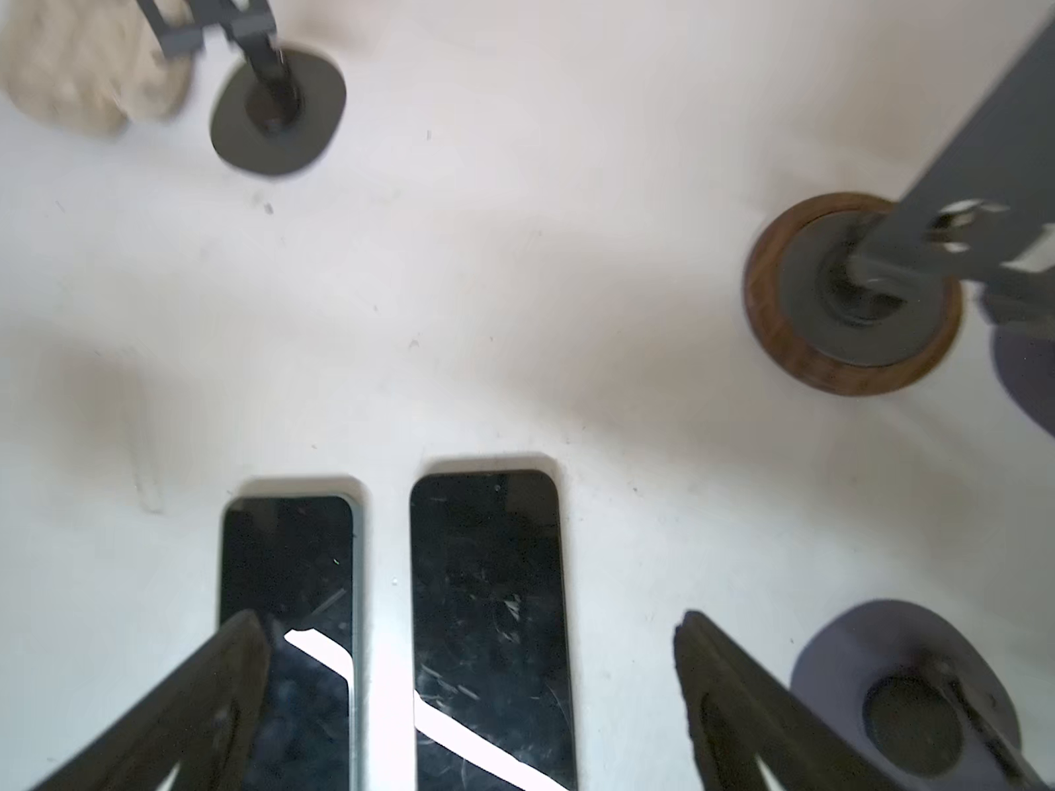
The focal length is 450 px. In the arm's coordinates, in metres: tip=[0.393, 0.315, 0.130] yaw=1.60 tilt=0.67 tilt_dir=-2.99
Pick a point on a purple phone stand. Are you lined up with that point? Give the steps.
Purple phone stand: pixel (891, 691)
Spot straight below the gripper: (490, 555)
Offset right in the picture ≈ 0.165 m
Offset up in the picture ≈ -0.047 m
Picture right, in the arm's axes = (cos(yaw), sin(yaw)) = (cos(1.60), sin(1.60)) = (-0.029, 1.000)
Picture up, in the arm's axes = (-sin(yaw), cos(yaw)) = (-1.000, -0.029)
Move = offset right × picture right + offset up × picture up = 0.165 × (-0.029, 1.000) + (-0.047) × (-1.000, -0.029) = (0.042, 0.166) m
Goal = tip + move = (0.393, 0.315) + (0.042, 0.166) = (0.435, 0.481) m
Length of the move = √(0.042² + 0.166²) = 0.171 m
Lined up (within 0.02 m)? 0.171 ≥ 0.02, so no
